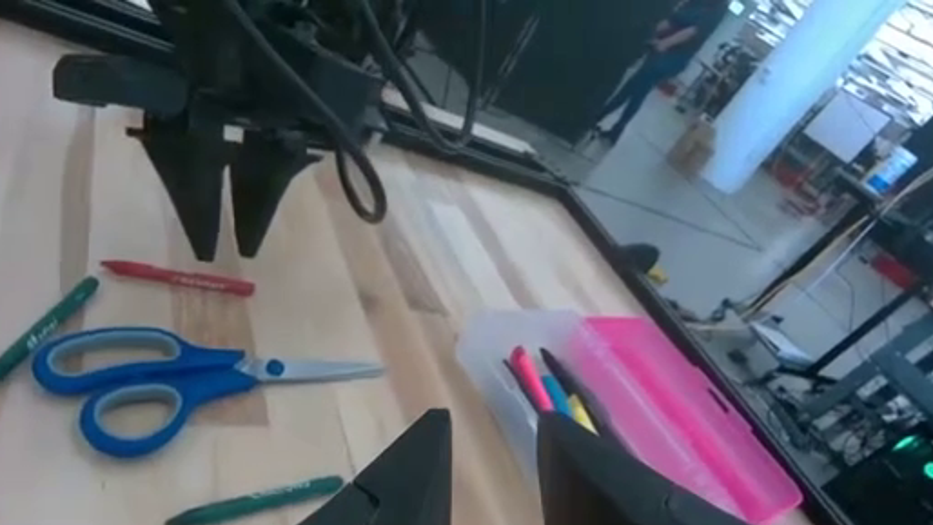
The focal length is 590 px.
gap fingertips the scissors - 9.6 in
